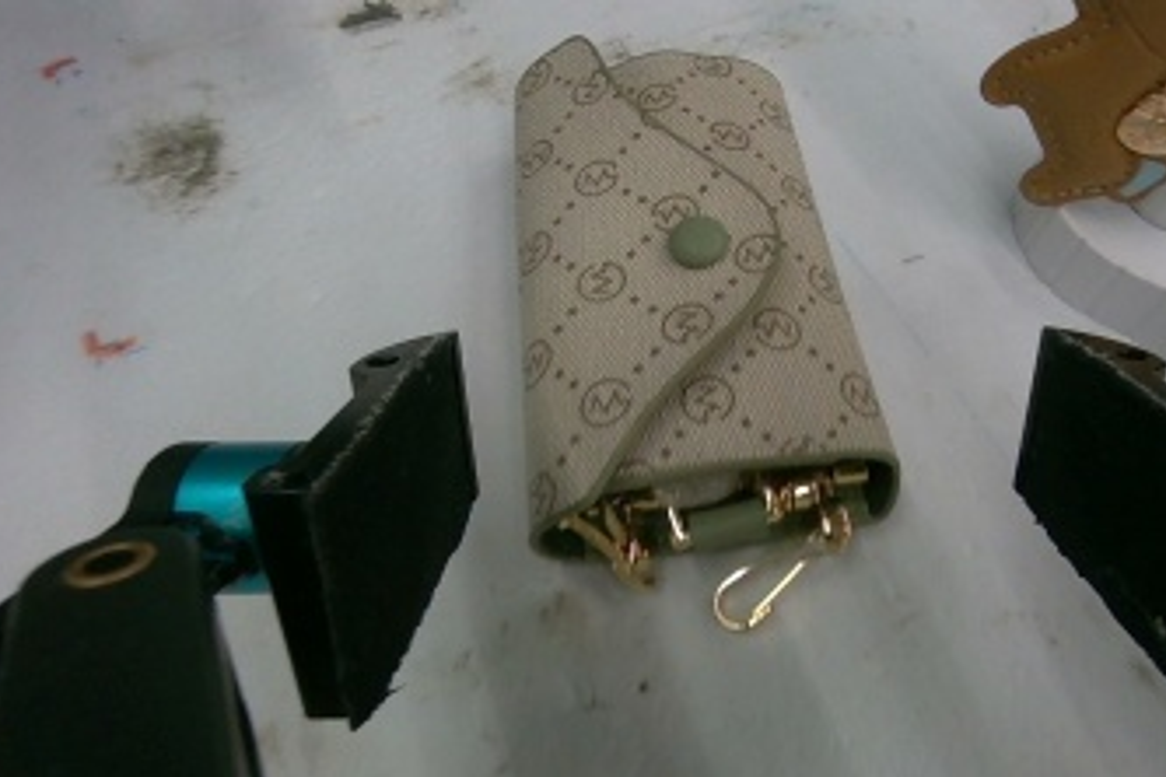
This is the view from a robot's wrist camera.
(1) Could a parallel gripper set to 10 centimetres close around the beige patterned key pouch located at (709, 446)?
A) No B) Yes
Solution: B) Yes
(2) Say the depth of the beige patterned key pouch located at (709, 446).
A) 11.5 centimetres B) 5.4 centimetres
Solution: A) 11.5 centimetres
